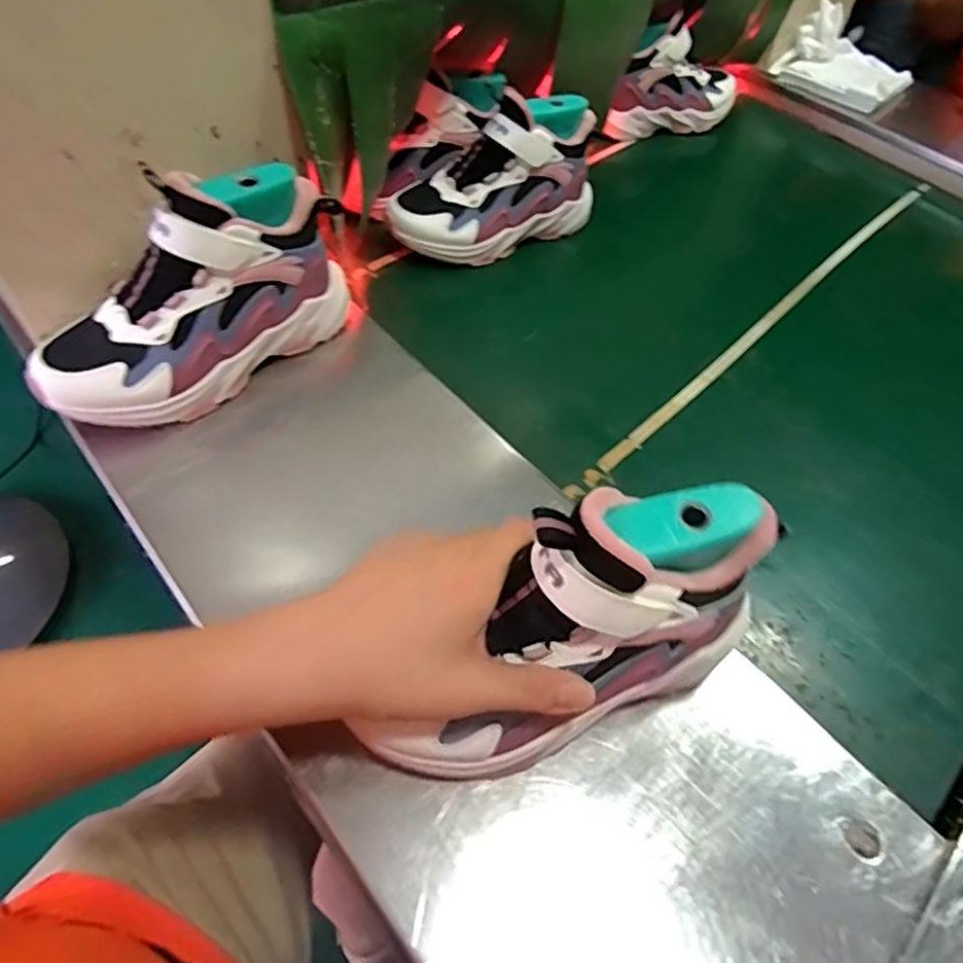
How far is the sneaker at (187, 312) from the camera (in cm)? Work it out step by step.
Opposite edges: (55, 334), (336, 334)
Actual size across the view: about 20.0 cm
Size in the image = 336 - 55 = 281 px
Focal length: about 660 px
Distance = focal length * actual size / size in the image = 660 * 20.0 / 281 = 47.0 cm
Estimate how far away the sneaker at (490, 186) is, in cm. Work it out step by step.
Opposite edges: (423, 256), (585, 99)
Actual size across the view: about 22.7 cm
Size in the image = sqrt((585 - 423)^2 + (256 - 99)^2) = 226 px
Distance = focal length * actual size / size in the image = 660 * 22.7 / 226 = 66.3 cm
